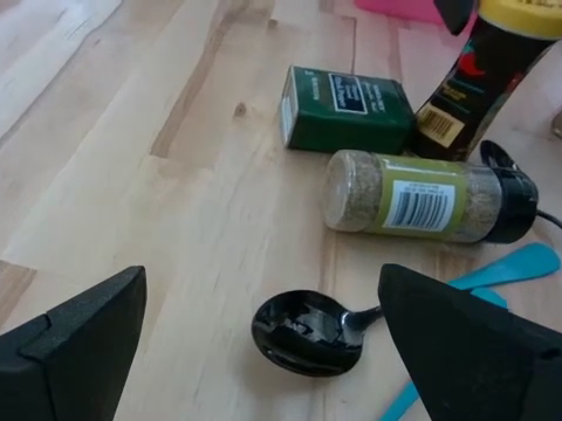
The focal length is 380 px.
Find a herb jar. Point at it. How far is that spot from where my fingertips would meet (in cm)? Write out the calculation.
Where the fingertips would meet: pixel (264, 280), depth ≈ 11.0 cm
Herb jar: pixel (458, 202), depth ≈ 19.5 cm
Forward = object depth − fingertip depth = 19.5 − 11.0 = 8.5 cm
Right of the fingertips ≈ 10.9 cm
Down from the fingertips ≈ -2.5 cm
Distance = √(forward² + right² + down²) = √(8.5² + 10.9² + (-2.5)²) = 14.0 cm
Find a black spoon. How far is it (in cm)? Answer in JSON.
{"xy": [308, 332], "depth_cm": 15.8}
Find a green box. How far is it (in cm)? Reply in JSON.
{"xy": [344, 111], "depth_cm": 24.3}
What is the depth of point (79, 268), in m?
0.193
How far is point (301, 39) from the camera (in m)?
0.358
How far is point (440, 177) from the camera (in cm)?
19.6
